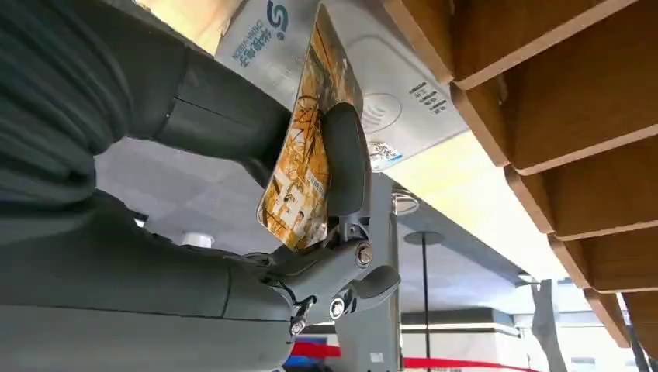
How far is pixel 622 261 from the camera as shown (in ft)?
0.33

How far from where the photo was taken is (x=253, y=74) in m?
0.16

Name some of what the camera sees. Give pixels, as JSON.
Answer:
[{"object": "white sensor", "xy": [389, 93]}, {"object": "orange-printed card", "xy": [304, 148]}]

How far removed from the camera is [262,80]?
158mm

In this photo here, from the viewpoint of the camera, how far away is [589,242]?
10.8 centimetres

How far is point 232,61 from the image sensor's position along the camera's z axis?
15.3cm
